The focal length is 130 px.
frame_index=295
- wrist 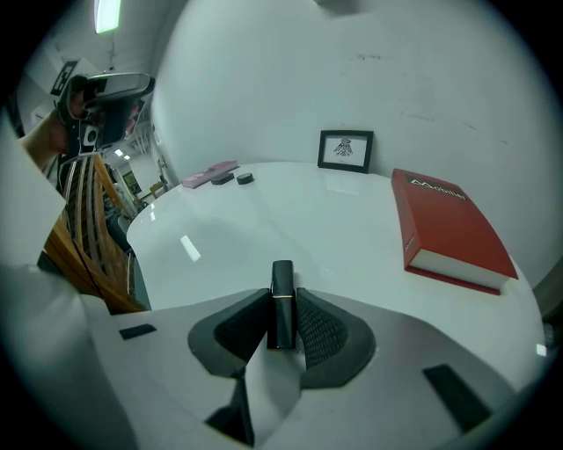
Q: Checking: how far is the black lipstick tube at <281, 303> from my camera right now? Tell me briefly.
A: Maybe 103 mm.
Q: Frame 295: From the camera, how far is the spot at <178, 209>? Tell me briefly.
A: Roughly 331 mm from the viewpoint.
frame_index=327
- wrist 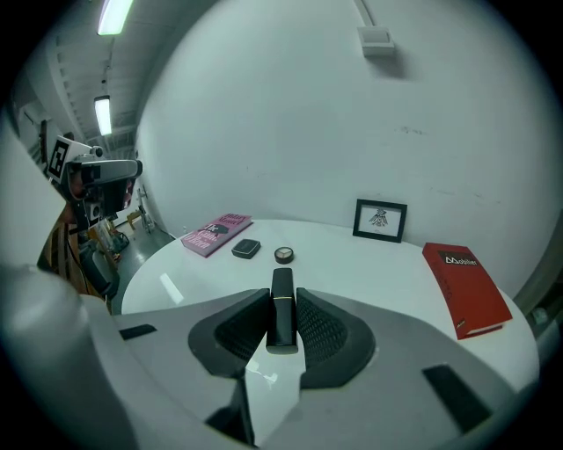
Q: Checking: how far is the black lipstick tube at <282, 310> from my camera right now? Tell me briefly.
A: I'd say 98 mm.
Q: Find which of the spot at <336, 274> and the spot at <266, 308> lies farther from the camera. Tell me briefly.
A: The spot at <336, 274> is farther.
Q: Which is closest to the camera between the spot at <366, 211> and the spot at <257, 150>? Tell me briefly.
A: The spot at <366, 211>.
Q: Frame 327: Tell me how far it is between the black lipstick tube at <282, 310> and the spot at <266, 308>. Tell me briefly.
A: Looks like 14 mm.
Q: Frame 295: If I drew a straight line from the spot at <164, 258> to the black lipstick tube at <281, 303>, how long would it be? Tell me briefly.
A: About 216 mm, straight-line.
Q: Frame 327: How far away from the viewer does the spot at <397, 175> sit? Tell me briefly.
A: The camera is 289 mm from the spot at <397, 175>.
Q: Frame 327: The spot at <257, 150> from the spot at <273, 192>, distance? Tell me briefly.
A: My estimate is 185 mm.
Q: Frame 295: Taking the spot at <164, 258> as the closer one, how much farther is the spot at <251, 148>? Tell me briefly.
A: Approximately 407 mm.
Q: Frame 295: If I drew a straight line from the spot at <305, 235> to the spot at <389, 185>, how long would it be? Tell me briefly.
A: About 252 mm, straight-line.
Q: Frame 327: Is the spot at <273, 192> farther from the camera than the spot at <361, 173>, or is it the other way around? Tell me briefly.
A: I'd go with the spot at <273, 192>.
